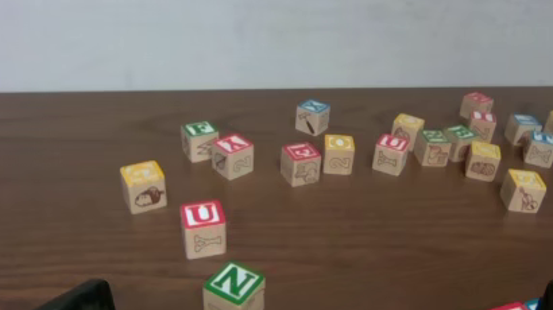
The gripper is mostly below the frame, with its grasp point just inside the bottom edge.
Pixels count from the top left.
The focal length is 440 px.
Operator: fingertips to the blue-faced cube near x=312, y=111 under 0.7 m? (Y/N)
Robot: Y
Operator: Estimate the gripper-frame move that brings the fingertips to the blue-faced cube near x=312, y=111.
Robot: Left by 0.013 m, down by 0.111 m and forward by 0.404 m
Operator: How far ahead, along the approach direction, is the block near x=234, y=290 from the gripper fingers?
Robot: 0.136 m
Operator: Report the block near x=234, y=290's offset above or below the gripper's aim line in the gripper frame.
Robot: Down by 0.127 m
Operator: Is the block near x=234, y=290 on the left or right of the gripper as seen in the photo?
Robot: Left
